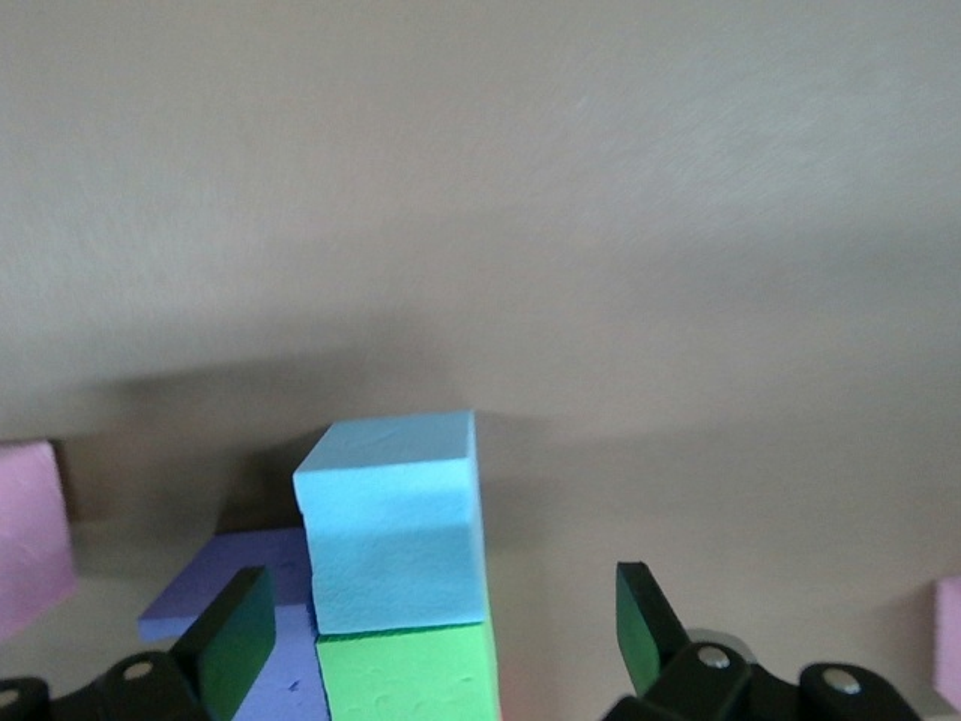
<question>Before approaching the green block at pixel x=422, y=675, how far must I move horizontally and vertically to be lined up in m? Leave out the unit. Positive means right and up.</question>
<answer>(-0.010, -0.053)</answer>
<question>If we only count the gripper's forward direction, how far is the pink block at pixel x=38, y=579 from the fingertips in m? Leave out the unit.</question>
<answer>0.071</answer>
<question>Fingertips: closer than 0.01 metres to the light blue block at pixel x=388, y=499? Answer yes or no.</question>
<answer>no</answer>
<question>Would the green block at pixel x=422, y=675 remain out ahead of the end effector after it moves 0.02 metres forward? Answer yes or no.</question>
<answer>yes</answer>
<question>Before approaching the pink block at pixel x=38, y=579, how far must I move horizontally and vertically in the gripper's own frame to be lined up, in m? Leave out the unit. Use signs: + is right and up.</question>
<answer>(-0.172, -0.037)</answer>
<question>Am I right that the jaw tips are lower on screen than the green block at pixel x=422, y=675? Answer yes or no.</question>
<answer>no</answer>
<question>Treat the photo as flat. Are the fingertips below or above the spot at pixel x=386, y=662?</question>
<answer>above</answer>
